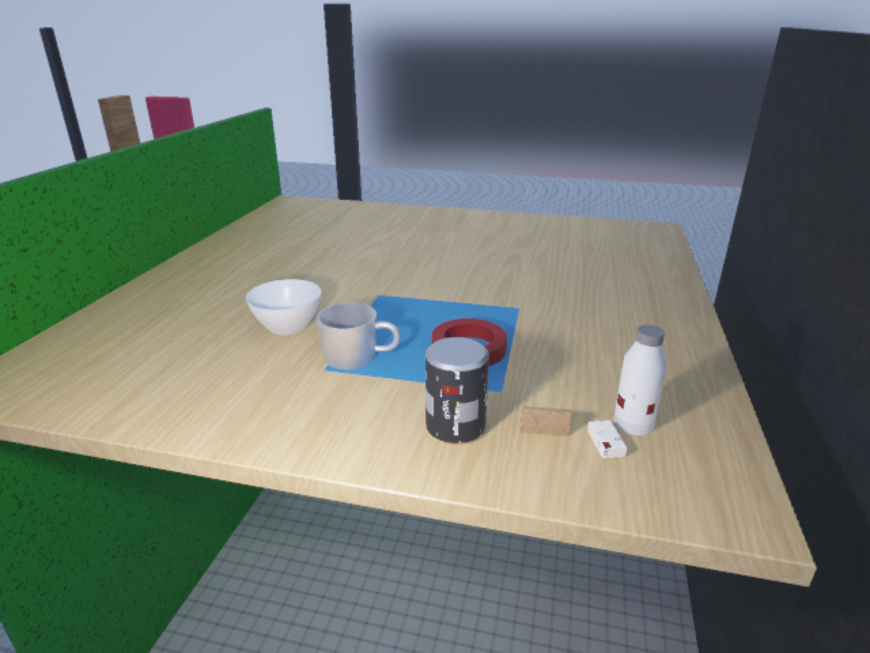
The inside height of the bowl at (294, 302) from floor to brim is 2.2 in.
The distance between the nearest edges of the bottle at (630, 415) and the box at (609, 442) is 0.5 in.
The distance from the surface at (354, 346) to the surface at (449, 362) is 8.6 in.
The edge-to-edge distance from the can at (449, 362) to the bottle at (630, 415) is 6.4 in.
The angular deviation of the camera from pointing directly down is 62 deg.
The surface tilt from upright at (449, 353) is 90 deg.
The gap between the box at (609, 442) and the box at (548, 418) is 1.0 in.
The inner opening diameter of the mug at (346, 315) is 3.2 in.
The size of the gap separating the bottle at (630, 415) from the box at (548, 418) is 2.5 in.
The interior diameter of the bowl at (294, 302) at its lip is 4.5 in.
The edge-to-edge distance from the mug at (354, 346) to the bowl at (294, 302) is 1.9 in.
